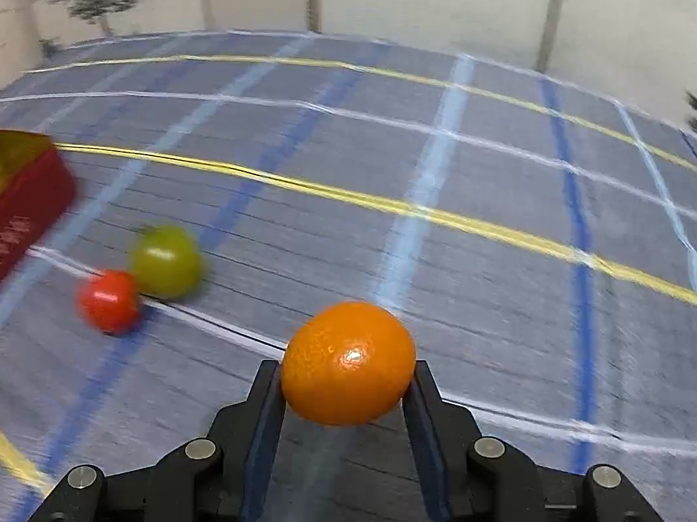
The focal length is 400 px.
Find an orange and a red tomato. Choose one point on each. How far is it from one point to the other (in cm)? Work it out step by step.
Orange: at (346, 369), depth ≈ 9.9 cm
Red tomato: at (109, 301), depth ≈ 16.2 cm
Difference in the image plane ≈ 10.7 cm
Depth difference = 16.2 - 9.9 = 6.3 cm
Distance = √(difference in the image plane² + depth difference²) = √(10.7² + 6.3²) = 12.4 cm
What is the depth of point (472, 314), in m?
0.19
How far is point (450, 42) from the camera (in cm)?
71.7
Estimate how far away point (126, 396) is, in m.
0.15
